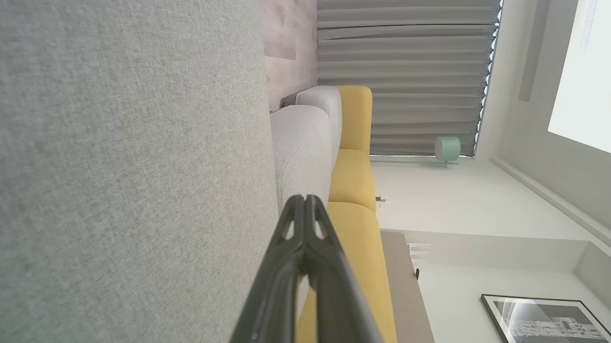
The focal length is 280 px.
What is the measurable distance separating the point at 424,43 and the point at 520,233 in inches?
92.72

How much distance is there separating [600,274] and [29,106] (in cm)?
264.3

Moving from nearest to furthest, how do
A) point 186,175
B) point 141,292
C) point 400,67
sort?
point 141,292 < point 186,175 < point 400,67

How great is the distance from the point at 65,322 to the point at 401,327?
1401 mm

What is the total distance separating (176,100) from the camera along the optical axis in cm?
17.9

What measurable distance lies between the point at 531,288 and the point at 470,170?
1.637m

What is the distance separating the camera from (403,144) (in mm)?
3665

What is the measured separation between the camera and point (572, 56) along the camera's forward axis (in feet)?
7.791

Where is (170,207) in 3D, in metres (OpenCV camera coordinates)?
(-0.086, 0.023, 0.173)

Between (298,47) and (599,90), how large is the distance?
246.3 cm

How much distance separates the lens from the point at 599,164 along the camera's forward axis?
80.21 inches

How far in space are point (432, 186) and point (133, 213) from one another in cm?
293.1

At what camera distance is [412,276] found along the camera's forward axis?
5.087 feet

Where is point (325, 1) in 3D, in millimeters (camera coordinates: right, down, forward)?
(227, -1982, 3266)

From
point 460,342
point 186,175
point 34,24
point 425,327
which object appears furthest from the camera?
point 460,342

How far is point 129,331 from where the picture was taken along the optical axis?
0.143 m

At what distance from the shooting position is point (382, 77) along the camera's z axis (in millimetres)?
3445

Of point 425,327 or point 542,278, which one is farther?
point 542,278

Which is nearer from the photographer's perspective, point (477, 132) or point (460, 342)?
point (460, 342)

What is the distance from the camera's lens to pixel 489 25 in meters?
3.107

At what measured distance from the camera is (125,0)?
14.0cm

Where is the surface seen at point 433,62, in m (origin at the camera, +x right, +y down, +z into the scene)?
(1.513, -1.298, 3.306)

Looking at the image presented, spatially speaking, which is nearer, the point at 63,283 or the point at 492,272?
the point at 63,283
